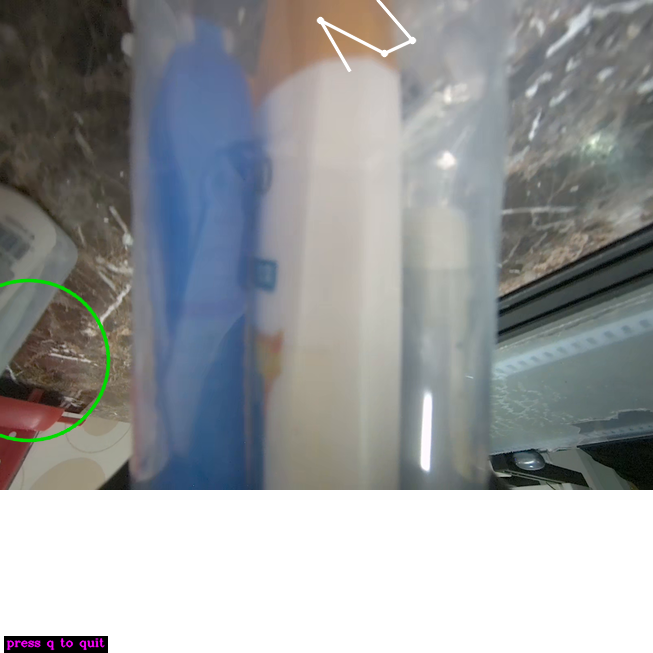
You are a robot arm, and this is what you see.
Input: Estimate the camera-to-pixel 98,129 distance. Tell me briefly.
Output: I'd estimate 111 millimeters.
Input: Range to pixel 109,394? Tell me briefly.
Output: Looks like 336 millimeters.
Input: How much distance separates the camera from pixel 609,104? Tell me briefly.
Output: Pixel 609,104 sits about 121 millimeters away.
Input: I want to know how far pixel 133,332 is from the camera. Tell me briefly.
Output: Roughly 228 millimeters.
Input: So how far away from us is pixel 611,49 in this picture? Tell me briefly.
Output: That's 107 millimeters.
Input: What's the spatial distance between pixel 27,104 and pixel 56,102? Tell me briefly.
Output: They're about 12 millimeters apart.
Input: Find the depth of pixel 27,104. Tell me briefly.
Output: Estimated at 102 millimeters.
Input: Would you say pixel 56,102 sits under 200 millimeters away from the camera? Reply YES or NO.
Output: YES
